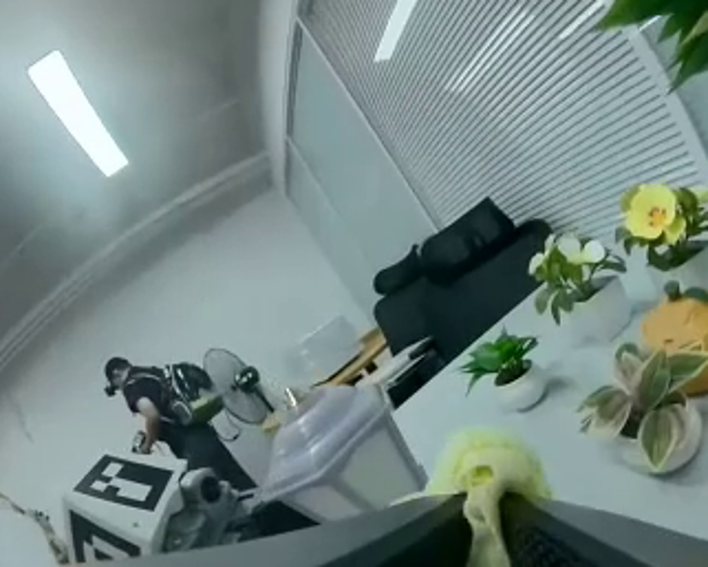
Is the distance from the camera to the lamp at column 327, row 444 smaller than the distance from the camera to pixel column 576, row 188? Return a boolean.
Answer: True
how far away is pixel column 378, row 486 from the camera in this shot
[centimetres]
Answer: 13.9 cm.
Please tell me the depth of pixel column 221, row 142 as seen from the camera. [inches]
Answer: 126.7 in.
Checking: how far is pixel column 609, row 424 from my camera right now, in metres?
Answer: 0.147 m.
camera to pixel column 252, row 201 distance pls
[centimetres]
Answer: 373.4 cm.
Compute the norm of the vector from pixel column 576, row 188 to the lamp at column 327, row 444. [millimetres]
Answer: 913 mm.
